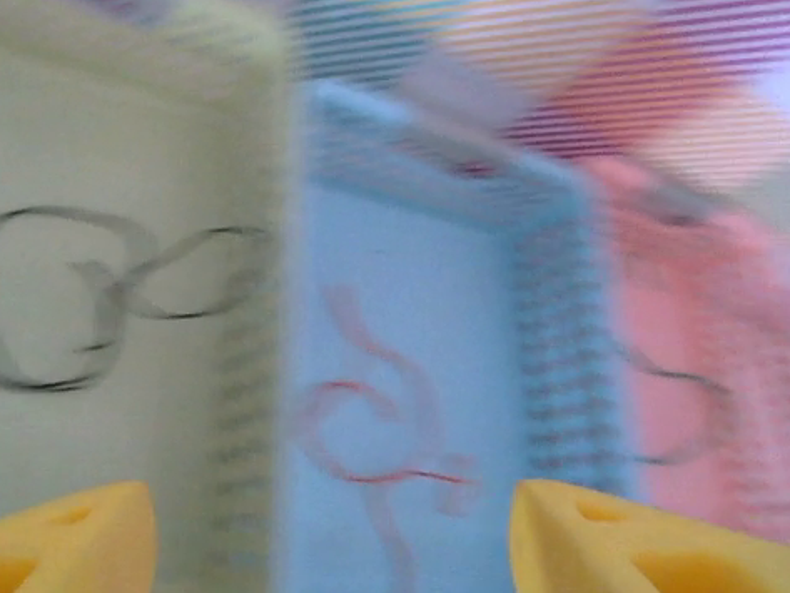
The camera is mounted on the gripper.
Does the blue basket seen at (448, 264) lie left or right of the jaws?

Should be right.

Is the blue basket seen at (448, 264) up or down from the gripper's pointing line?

You'd move down.

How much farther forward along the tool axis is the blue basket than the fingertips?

Roughly 34.0 centimeters ahead of the tips.

